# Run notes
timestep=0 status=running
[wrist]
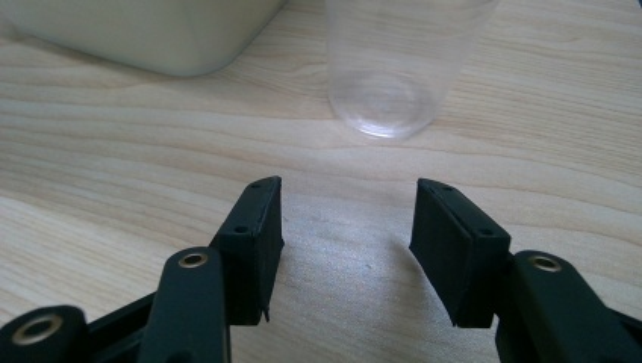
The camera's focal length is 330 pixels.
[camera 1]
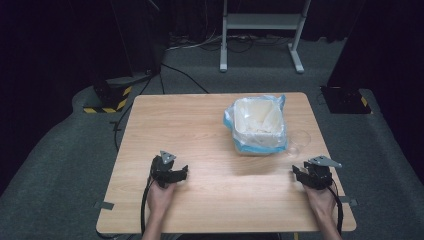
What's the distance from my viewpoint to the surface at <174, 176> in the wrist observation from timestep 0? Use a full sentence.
From the look of it, the surface at <174, 176> in the wrist observation from timestep 0 is 129 mm from the camera.
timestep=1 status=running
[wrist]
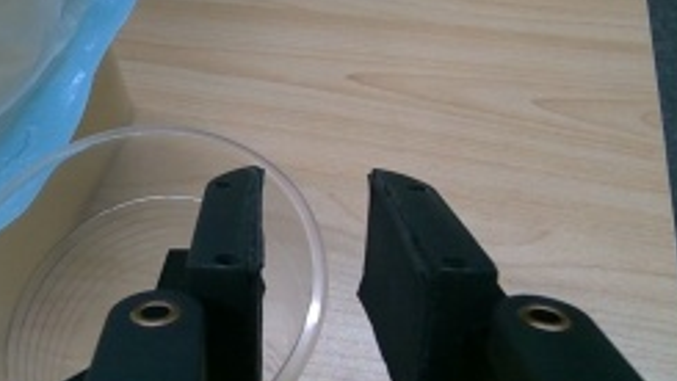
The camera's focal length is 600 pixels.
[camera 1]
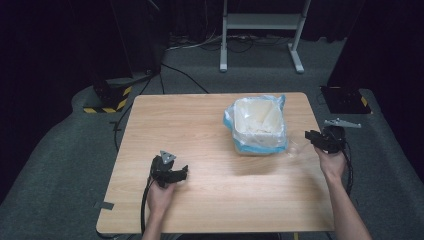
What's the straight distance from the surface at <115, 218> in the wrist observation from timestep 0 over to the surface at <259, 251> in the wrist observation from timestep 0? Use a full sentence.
The surface at <115, 218> in the wrist observation from timestep 0 and the surface at <259, 251> in the wrist observation from timestep 0 sit about 79 mm from each other.
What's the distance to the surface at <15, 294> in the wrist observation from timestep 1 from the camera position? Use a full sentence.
The range from the camera to the surface at <15, 294> in the wrist observation from timestep 1 is 190 mm.
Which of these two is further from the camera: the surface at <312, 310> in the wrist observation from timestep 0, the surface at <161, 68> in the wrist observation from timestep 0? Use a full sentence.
Depth comparison of the surface at <312, 310> in the wrist observation from timestep 0 and the surface at <161, 68> in the wrist observation from timestep 0: the farther is the surface at <161, 68> in the wrist observation from timestep 0.
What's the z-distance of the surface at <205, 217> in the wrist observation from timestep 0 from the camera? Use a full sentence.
The camera is separated from the surface at <205, 217> in the wrist observation from timestep 0 by 120 mm.
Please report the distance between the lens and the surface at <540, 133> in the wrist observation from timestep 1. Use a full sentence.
Relative to the camera, the surface at <540, 133> in the wrist observation from timestep 1 sits at a depth of 242 mm.
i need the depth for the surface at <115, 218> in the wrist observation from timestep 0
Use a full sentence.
From the look of it, the surface at <115, 218> in the wrist observation from timestep 0 is 119 mm from the camera.
